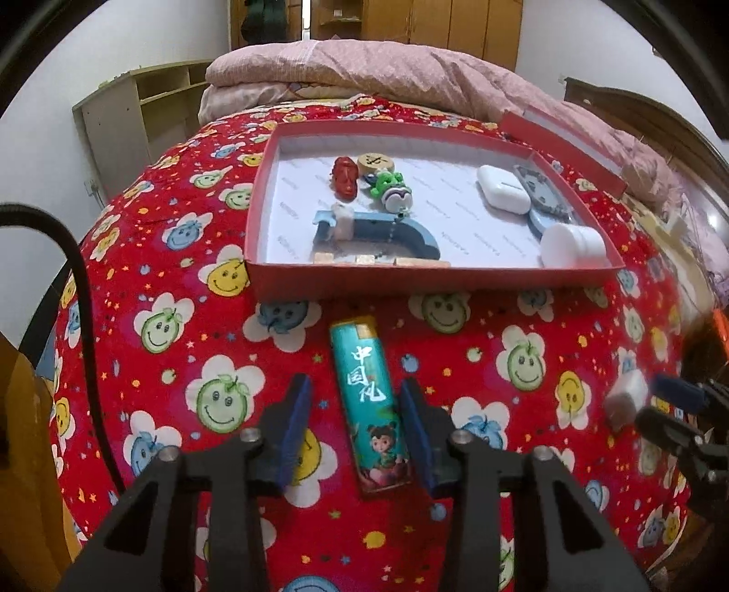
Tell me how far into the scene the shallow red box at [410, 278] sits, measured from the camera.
about 129 mm
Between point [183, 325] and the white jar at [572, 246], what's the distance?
about 246 mm
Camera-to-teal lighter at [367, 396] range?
about 112 mm
